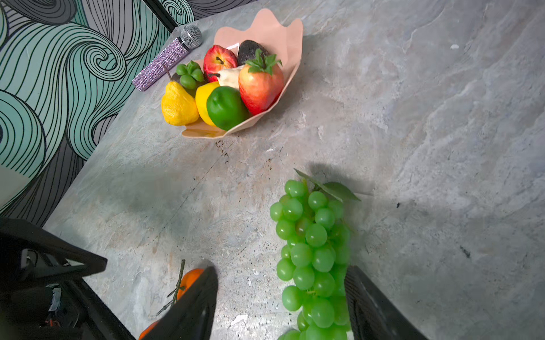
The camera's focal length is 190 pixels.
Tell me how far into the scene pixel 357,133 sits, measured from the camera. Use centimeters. 25.0 cm
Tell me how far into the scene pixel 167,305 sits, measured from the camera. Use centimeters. 25.7 cm
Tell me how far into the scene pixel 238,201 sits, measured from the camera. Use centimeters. 28.0 cm
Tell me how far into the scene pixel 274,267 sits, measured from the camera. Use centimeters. 22.4 cm
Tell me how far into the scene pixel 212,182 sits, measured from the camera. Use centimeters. 31.7 cm
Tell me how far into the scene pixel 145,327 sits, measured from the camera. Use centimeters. 25.9 cm
